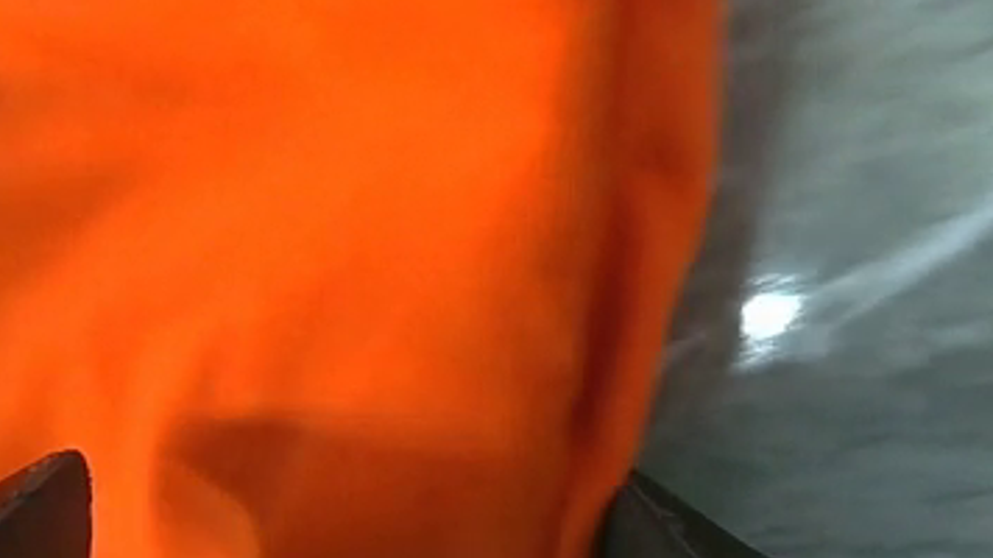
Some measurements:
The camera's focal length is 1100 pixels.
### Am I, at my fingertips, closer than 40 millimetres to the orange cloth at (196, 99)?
No

